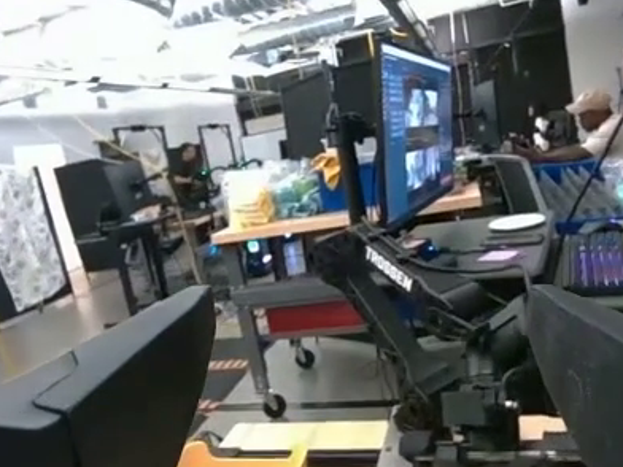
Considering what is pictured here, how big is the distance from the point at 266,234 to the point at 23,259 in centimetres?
439.3

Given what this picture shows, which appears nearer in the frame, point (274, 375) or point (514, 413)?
point (514, 413)

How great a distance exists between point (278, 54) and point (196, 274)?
2.604 metres

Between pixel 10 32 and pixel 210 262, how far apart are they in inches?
120.01

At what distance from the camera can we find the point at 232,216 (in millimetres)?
2473

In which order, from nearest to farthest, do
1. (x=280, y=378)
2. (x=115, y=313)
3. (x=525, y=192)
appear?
(x=525, y=192) < (x=280, y=378) < (x=115, y=313)

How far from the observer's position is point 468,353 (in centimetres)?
56.8

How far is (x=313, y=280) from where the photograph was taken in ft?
7.965

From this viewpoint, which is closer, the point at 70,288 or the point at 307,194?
the point at 307,194

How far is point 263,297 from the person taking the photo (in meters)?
2.488

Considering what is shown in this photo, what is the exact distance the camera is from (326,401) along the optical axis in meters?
2.545

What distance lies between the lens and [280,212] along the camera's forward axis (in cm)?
246.9

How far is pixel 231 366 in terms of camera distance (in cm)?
335.0

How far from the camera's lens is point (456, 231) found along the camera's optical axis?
5.591 ft

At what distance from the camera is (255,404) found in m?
2.766

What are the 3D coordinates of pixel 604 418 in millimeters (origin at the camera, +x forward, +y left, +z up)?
(86, -50, -31)

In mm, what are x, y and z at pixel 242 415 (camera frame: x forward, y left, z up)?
(2681, 353, -935)

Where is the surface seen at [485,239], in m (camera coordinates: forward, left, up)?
(1.521, -0.520, -0.017)

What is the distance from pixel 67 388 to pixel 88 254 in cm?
568.8

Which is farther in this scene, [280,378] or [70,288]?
[70,288]

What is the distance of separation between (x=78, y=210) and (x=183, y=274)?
1.213m

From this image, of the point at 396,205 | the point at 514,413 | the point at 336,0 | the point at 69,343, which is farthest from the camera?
the point at 336,0

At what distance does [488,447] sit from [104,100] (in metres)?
5.856
